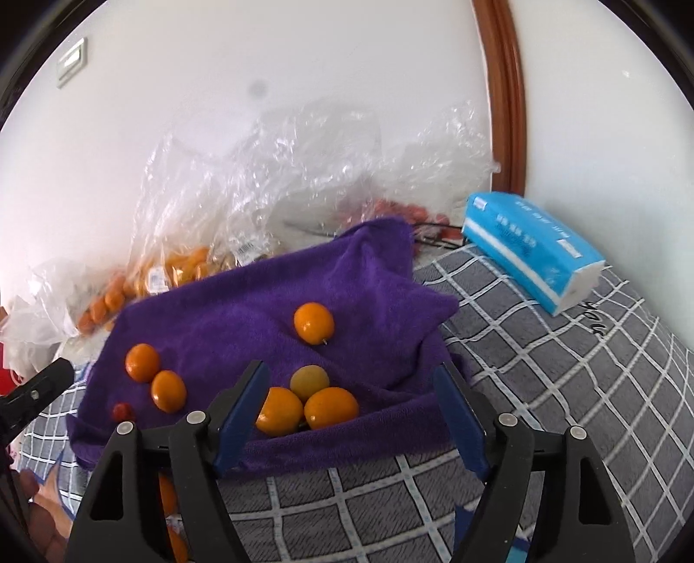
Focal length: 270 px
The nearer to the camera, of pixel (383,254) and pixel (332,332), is pixel (332,332).
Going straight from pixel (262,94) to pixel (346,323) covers 0.361 m.
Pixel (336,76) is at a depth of 0.313 m.
